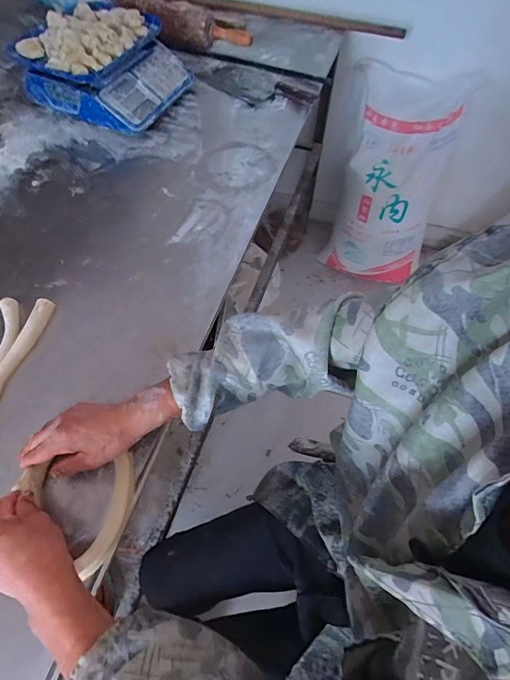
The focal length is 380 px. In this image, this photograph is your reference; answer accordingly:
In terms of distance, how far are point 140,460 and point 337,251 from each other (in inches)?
50.57

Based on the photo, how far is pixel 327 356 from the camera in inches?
16.16

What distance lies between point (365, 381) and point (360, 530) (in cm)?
17.1

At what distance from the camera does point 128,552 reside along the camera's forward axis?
115.8 centimetres

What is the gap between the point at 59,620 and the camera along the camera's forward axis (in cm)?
33.5

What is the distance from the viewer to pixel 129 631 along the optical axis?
324 mm

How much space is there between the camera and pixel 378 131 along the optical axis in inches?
49.26

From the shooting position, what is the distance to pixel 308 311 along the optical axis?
44.3 cm

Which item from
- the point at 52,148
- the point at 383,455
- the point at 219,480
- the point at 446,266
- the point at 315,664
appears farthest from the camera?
the point at 219,480

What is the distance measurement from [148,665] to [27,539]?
6.48 inches

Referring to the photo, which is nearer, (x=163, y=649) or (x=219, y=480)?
(x=163, y=649)

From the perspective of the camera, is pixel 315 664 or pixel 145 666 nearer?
pixel 145 666

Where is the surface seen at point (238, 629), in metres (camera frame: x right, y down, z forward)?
(-0.028, 0.483, 0.635)

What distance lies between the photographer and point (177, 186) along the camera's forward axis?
0.758 meters

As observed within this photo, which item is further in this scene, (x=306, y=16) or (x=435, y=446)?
(x=306, y=16)

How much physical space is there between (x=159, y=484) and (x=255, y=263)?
798 mm

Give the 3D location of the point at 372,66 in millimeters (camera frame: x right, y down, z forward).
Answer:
(335, -783, 1087)

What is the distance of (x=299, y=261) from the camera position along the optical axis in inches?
66.61

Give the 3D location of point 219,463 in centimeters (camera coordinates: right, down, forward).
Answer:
(-11.9, 41.7, 128.6)

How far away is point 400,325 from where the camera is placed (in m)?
0.330

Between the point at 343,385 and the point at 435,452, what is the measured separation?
0.459 feet

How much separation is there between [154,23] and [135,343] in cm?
72.9

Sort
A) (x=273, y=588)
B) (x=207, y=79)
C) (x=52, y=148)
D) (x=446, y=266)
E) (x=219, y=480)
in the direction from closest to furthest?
(x=446, y=266) → (x=273, y=588) → (x=52, y=148) → (x=207, y=79) → (x=219, y=480)
